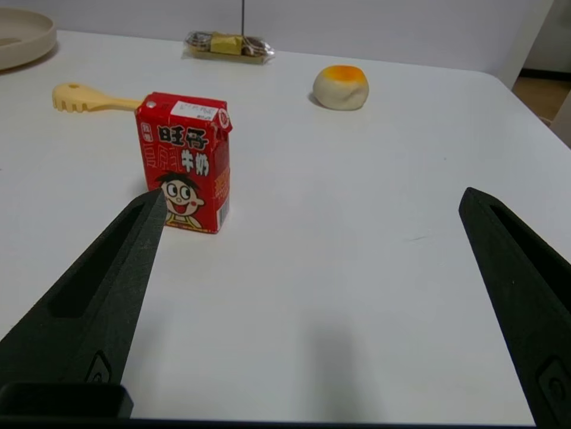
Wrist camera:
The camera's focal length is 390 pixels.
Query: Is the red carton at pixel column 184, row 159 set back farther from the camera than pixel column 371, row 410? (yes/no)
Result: Yes
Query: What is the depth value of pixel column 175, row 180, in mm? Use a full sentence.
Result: The estimated depth of pixel column 175, row 180 from the camera is 247 mm.
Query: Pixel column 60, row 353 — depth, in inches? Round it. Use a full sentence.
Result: The z-distance from the camera to pixel column 60, row 353 is 3 in.
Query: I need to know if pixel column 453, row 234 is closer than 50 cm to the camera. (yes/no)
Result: Yes
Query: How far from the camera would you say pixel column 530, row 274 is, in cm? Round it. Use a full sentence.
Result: Pixel column 530, row 274 sits 9 cm from the camera.
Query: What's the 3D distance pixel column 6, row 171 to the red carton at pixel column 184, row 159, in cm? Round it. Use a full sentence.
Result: distance from pixel column 6, row 171 to the red carton at pixel column 184, row 159 is roughly 18 cm
